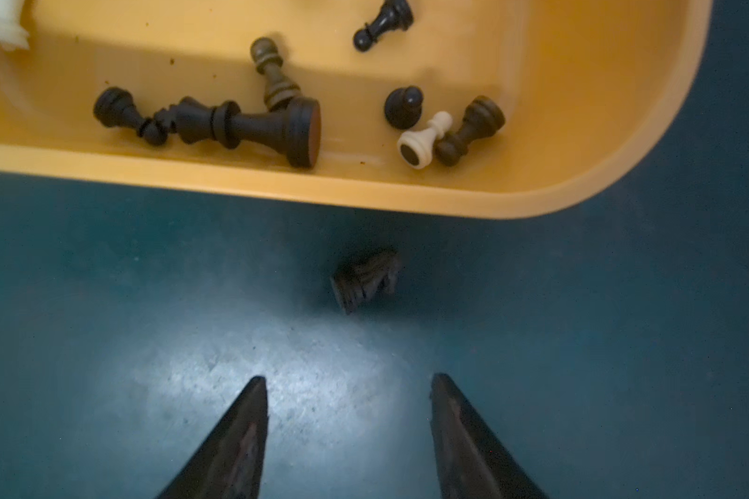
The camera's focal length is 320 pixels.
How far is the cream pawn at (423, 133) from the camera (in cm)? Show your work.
Real span ≈ 2.3 cm
Edges: (408, 163), (435, 113)
Span in pixels = √((435 − 408)² + (163 − 113)²) = 57 px
Distance from the camera = focal length × real span / span in pixels = 320 × 2.3 / 57 = 12.9 cm
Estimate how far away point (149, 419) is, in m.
0.145
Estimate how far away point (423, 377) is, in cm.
14.7
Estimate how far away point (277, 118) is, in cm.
12.0
